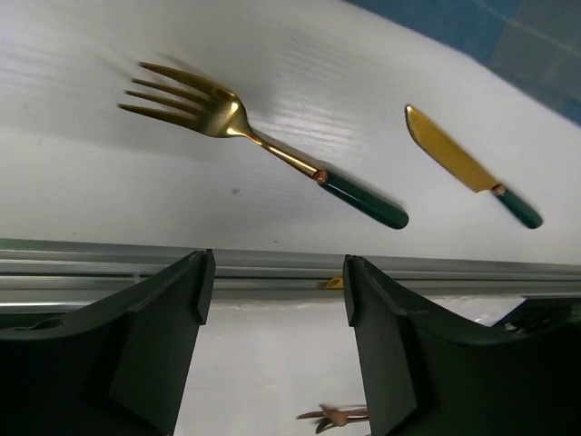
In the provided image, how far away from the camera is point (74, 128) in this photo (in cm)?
14.6

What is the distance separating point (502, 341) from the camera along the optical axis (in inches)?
1.64

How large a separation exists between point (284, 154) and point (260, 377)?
0.254m

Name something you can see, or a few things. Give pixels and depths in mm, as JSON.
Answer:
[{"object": "knife", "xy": [467, 163], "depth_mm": 229}, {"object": "gold fork", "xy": [220, 115], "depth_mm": 159}]

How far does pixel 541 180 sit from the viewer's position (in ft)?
0.885

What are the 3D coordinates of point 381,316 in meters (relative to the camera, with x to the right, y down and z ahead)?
(0.024, 0.025, 0.094)

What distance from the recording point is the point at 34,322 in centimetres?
21.2

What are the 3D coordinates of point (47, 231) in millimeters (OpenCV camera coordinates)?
(-121, 5, 176)

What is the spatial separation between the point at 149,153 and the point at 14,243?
0.280ft

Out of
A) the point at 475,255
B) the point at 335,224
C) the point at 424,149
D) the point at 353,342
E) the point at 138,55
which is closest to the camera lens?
the point at 138,55

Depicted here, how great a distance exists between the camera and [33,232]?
0.174 m

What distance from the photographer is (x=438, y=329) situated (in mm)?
73

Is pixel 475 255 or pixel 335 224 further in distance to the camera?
pixel 475 255

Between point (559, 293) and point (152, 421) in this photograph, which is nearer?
point (152, 421)

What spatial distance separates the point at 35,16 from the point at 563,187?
35.1cm

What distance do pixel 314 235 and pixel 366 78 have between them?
0.105 meters

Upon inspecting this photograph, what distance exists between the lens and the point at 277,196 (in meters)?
0.204

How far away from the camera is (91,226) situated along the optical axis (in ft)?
0.597
